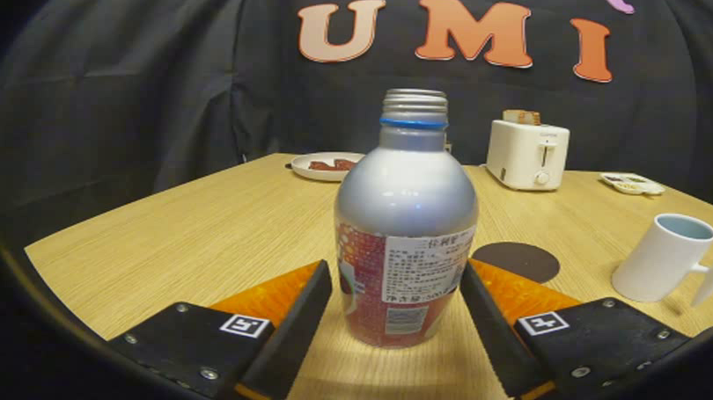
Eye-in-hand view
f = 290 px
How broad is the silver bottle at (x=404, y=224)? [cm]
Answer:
6.4
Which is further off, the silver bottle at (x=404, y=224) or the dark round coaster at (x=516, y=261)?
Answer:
dark round coaster
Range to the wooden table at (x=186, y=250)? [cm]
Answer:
26.3
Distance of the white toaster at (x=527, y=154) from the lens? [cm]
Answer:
49.1
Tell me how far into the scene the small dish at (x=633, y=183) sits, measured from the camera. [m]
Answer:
0.507
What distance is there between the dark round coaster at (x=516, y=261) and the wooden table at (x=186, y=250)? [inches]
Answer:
14.9
